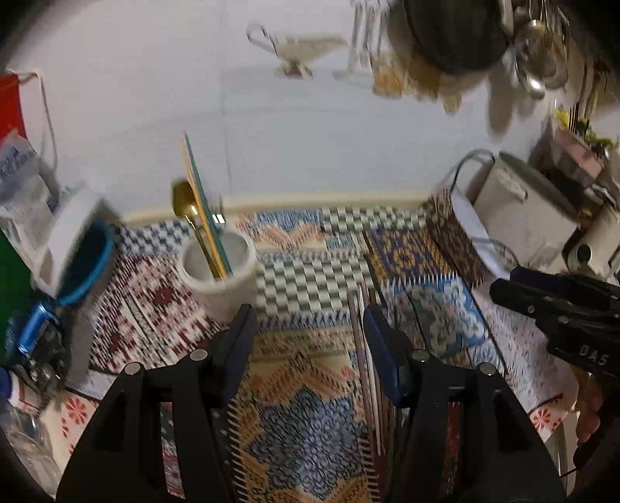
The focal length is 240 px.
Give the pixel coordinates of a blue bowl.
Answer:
(83, 267)

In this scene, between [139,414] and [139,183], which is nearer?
[139,414]

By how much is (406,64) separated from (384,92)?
0.208 feet

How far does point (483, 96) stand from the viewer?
0.299m

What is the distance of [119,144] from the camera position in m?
0.255

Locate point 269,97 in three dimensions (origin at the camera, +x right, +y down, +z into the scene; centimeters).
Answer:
(-5.7, -21.1, 27.9)

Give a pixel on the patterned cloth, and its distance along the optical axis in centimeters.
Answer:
(310, 267), 36.2 centimeters

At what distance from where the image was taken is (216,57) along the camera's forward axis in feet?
0.706

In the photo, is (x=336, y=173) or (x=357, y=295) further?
(x=336, y=173)

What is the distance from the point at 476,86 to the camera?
0.927 feet

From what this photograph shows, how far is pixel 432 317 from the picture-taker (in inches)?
12.26

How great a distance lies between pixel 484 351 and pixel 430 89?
0.432m

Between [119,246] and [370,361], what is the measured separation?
0.459 m

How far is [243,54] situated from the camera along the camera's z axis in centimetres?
22.3

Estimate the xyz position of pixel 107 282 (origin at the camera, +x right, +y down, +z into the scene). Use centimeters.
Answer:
(-34.7, 5.6, 29.5)

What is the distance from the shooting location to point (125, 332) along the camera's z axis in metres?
0.248

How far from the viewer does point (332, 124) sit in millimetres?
328

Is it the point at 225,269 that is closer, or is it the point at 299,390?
the point at 299,390

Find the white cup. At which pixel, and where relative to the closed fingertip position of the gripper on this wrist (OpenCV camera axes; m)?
(227,296), offset (-0.088, 0.016, 0.110)

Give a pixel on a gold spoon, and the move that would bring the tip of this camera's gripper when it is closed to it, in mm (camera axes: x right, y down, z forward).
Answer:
[185, 203], offset (-143, -87, 112)

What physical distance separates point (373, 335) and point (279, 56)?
33.1 centimetres
